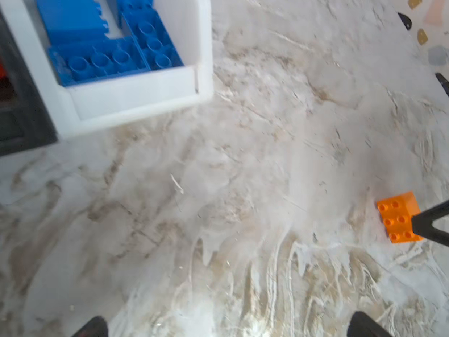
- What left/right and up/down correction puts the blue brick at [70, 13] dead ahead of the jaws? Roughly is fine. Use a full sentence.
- Centering the claw on the blue brick at [70, 13] means moving it 111 millimetres to the left and 117 millimetres up.
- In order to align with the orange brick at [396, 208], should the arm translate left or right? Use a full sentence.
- To reach the orange brick at [396, 208], the hand has to go right.
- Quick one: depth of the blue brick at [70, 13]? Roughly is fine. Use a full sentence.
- The blue brick at [70, 13] is at a depth of 178 millimetres.
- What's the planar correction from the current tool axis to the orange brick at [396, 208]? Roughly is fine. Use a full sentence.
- To line the gripper up with the orange brick at [396, 208] in its own frame, it should move 189 millimetres to the right and 47 millimetres down.
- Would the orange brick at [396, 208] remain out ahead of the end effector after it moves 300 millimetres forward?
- no
